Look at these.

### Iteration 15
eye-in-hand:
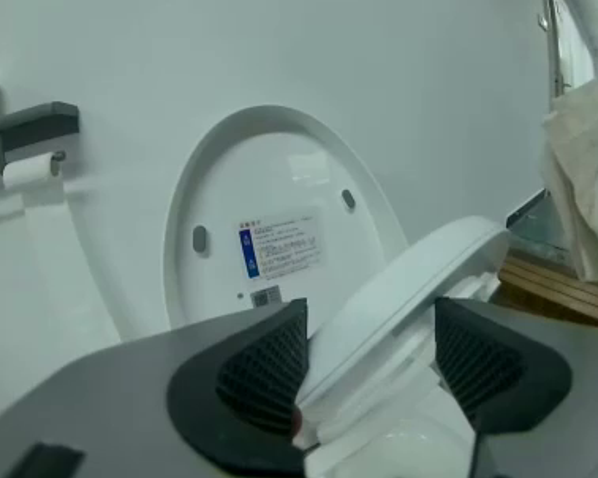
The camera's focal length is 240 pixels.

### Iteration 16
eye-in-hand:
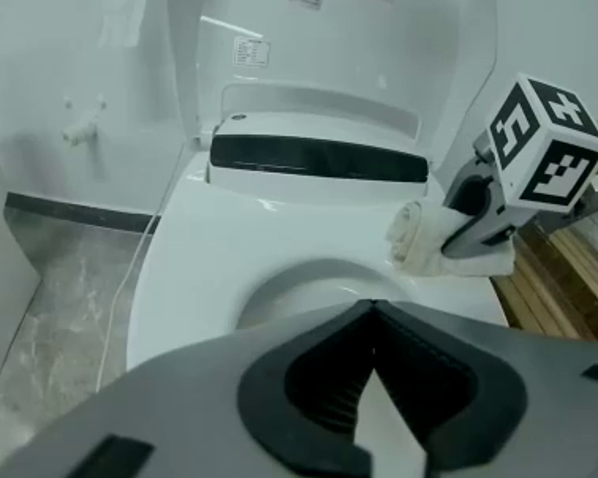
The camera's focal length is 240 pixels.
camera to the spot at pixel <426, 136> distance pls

32.4 cm

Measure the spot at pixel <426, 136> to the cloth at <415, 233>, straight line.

21.1 cm

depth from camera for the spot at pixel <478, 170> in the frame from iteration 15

82.3 cm

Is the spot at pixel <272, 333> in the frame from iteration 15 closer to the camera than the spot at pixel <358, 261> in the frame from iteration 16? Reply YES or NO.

YES

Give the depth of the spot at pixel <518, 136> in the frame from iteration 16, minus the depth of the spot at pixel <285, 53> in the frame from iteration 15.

-33.3 cm

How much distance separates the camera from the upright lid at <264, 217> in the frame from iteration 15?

40.1 cm

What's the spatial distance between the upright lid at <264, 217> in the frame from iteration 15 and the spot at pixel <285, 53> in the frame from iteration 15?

37.2 cm

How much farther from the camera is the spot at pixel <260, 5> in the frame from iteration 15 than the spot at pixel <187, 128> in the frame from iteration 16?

8.6 cm

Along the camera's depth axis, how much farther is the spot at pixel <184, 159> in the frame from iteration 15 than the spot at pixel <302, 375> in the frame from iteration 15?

37.0 cm

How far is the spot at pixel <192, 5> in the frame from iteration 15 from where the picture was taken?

34.4 cm

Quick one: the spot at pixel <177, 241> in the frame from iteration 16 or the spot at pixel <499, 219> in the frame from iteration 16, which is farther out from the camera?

The spot at pixel <177, 241> in the frame from iteration 16

